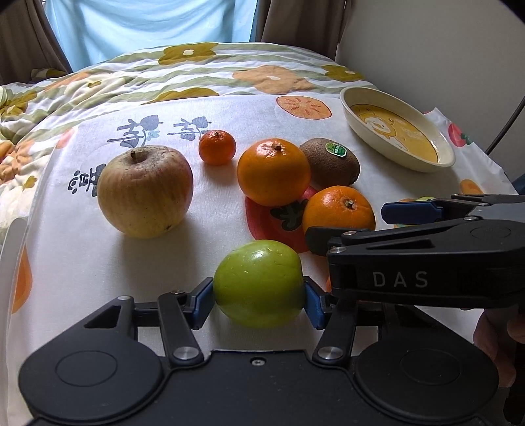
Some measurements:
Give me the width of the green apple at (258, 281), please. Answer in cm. 5 centimetres
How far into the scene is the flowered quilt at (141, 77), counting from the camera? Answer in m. 0.75 metres
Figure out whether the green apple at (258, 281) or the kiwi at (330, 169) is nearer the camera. The green apple
